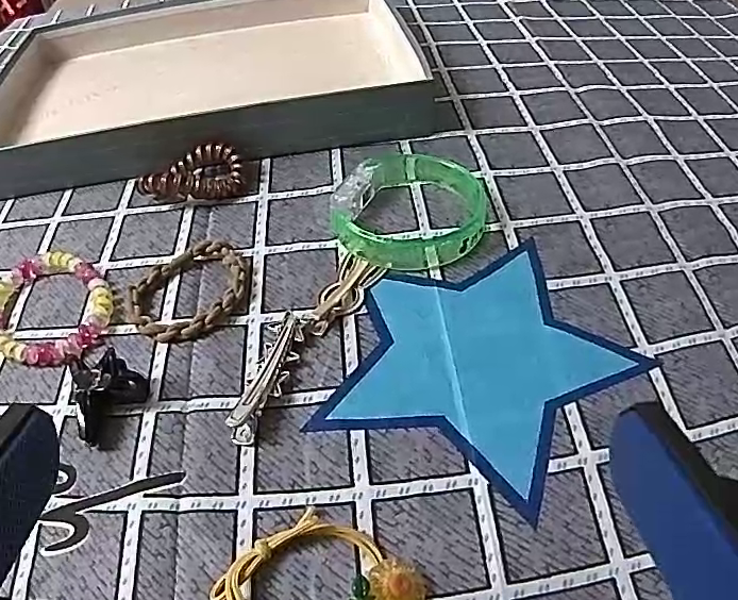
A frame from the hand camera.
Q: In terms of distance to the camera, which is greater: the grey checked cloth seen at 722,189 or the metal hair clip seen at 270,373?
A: grey checked cloth
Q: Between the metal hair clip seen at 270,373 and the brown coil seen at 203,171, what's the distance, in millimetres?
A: 154
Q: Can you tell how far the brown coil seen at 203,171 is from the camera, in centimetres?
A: 34.7
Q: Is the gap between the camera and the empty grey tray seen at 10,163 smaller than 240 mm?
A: No.
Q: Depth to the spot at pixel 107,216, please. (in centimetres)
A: 32.8
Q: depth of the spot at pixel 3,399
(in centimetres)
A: 24.3
